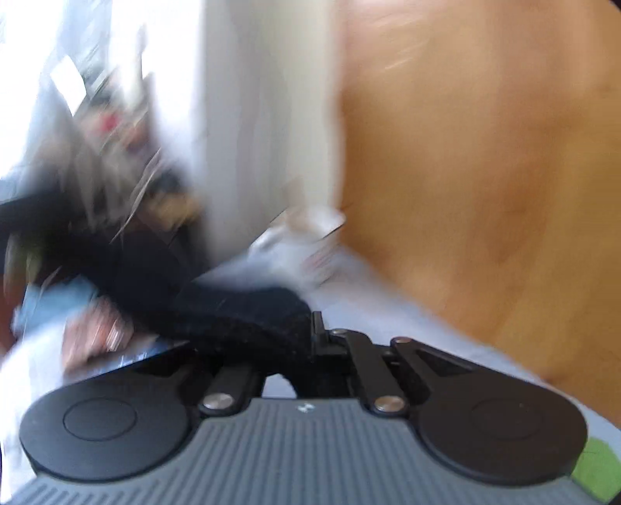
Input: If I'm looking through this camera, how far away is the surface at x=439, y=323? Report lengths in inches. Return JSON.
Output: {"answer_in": 11.2}
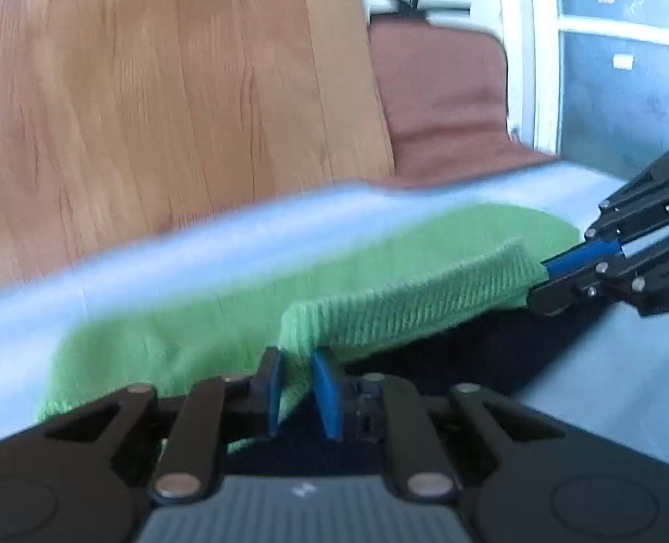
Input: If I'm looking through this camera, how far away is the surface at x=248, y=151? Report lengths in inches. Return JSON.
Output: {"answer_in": 19.6}
